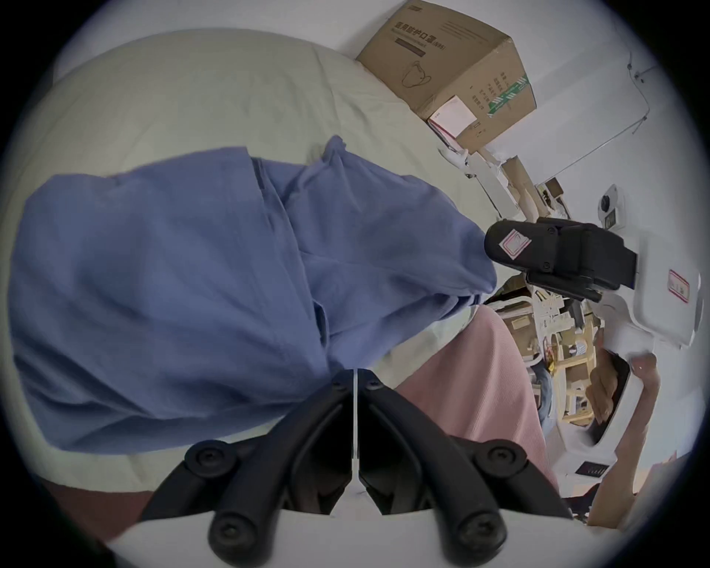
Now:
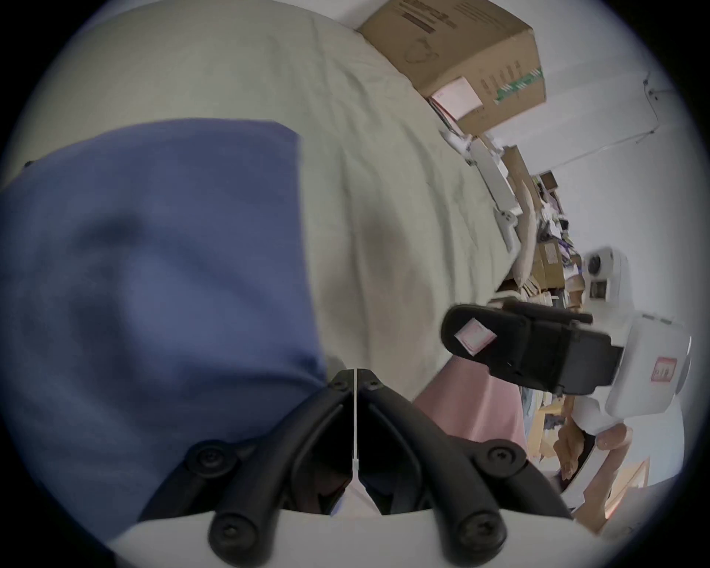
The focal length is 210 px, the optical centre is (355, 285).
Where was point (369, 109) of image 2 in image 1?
[373, 136]
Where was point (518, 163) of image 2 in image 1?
[520, 173]
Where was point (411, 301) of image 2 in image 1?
hidden
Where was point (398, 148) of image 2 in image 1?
[398, 166]
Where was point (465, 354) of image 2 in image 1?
moved
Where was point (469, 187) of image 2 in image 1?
[466, 197]
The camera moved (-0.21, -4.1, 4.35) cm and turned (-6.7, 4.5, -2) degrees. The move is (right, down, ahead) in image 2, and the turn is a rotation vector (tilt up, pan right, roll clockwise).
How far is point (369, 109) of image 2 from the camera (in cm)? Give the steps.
Match in image 1: (373, 136)
Lens distortion: too large to triangulate
Depth by eye ≈ 19.9 cm
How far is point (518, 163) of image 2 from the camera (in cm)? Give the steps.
Match in image 1: (520, 173)
Lens distortion: too large to triangulate
Depth by eye ≈ 103.9 cm
